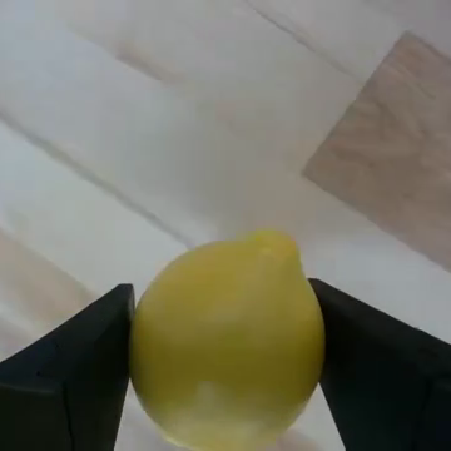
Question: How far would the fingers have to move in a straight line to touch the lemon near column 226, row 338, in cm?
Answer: 3.1

